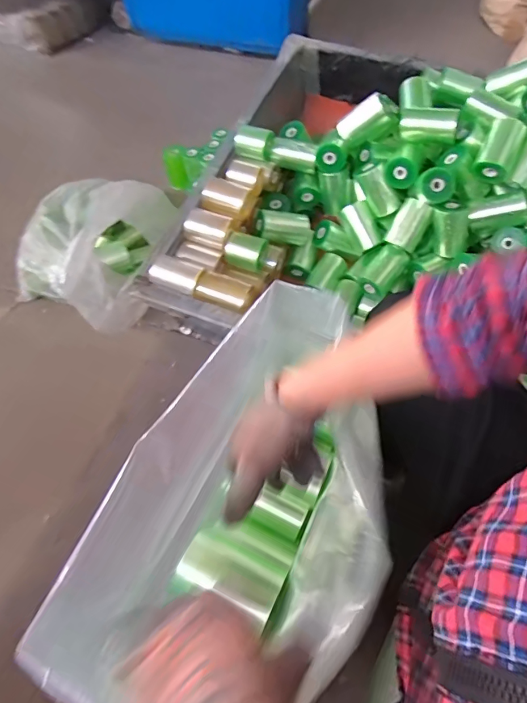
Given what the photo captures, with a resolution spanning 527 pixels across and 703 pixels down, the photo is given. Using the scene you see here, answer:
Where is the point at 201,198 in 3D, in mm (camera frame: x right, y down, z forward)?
(-123, -328, 858)

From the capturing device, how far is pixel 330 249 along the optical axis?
3.087 ft

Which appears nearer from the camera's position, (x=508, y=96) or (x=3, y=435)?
(x=508, y=96)

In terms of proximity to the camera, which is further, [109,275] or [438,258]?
[109,275]

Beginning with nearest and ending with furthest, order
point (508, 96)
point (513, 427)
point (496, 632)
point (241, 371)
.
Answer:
point (496, 632) < point (513, 427) < point (241, 371) < point (508, 96)

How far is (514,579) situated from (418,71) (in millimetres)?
1114

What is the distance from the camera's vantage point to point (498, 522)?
0.228 m

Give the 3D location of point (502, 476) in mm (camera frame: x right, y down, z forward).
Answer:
(257, 124, 460)

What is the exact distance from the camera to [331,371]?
1.186 feet

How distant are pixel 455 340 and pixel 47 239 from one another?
960mm

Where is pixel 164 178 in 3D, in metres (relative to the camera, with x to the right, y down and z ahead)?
(-0.276, -0.519, 1.203)

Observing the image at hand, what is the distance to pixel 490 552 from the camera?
219 mm

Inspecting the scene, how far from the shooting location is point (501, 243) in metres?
0.810

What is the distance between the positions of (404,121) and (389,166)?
0.348 ft

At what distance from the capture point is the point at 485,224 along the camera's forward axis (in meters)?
0.815

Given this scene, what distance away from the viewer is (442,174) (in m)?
0.757

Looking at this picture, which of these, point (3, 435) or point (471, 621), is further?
point (3, 435)

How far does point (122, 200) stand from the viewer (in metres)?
0.842

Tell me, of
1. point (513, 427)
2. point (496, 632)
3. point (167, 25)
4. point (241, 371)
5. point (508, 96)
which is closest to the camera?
point (496, 632)

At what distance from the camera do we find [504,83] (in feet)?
2.621

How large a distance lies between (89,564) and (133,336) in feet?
2.157

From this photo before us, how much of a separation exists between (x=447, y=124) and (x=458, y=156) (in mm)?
68

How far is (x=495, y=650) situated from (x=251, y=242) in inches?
28.72
